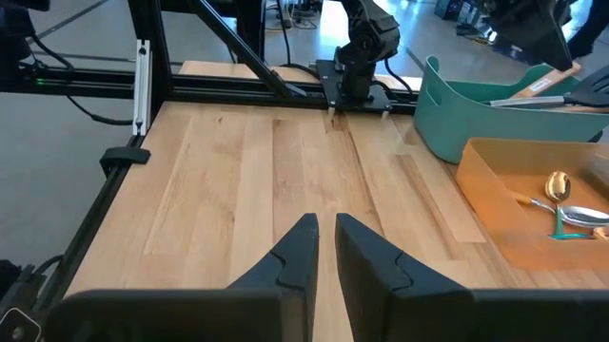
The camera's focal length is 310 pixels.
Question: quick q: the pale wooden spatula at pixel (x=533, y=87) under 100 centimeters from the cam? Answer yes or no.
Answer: Yes.

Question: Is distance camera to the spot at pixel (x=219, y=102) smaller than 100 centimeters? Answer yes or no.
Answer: Yes.

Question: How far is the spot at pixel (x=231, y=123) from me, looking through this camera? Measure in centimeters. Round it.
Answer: 53 centimeters.

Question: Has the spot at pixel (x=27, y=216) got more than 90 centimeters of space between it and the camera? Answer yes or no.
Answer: Yes.

